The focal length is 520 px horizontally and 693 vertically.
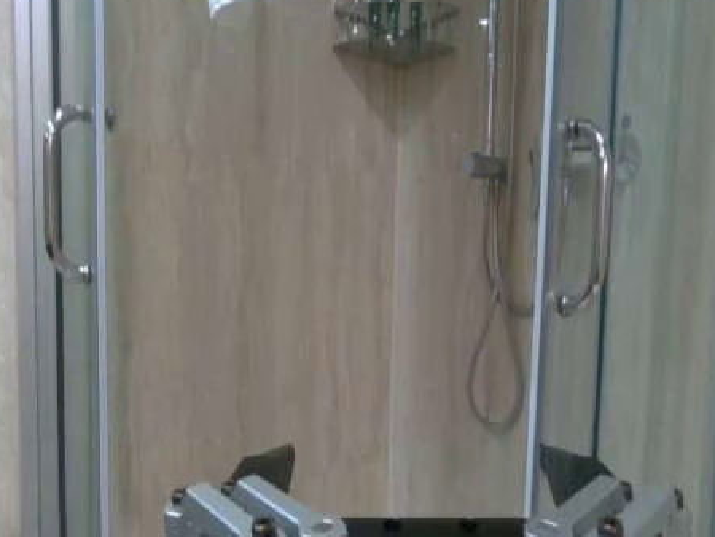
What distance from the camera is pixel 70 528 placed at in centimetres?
67.4

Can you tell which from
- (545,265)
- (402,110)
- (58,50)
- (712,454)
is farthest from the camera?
(402,110)

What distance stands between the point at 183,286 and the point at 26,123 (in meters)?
0.35

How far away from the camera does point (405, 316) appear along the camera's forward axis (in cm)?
136.8

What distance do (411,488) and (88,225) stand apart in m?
0.95

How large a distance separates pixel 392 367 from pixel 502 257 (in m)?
0.42

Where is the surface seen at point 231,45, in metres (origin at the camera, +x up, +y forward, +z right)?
(0.353, 1.143, -0.266)

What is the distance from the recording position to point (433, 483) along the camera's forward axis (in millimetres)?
1257

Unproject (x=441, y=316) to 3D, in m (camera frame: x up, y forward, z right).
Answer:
(-0.089, 1.261, 0.206)

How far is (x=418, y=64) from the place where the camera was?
4.472 feet

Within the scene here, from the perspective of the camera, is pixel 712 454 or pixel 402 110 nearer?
pixel 712 454

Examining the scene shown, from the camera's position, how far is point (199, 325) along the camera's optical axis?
115.7 centimetres

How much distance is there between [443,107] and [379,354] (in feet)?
1.69

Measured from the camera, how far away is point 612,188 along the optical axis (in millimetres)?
521

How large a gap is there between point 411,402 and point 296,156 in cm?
54.3

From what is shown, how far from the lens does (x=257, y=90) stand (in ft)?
3.96

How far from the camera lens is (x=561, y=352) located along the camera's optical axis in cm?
54.8

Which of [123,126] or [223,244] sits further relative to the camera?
[223,244]

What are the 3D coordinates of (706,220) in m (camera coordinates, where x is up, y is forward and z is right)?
(0.056, 0.778, 0.541)

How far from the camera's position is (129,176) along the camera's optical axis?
1067 mm

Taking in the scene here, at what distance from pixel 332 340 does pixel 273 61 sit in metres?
0.52

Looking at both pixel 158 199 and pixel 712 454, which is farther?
pixel 158 199

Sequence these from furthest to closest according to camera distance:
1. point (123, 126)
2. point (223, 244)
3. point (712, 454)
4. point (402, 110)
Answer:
point (402, 110) > point (223, 244) > point (123, 126) > point (712, 454)
